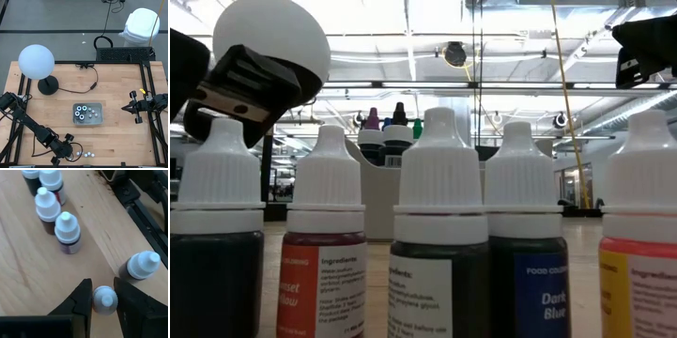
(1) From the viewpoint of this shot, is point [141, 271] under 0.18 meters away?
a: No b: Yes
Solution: b
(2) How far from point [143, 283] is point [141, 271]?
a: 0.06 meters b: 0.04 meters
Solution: b
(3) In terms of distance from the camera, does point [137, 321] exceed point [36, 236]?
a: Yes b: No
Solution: b
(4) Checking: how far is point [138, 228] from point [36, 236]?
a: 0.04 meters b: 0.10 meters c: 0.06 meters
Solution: b
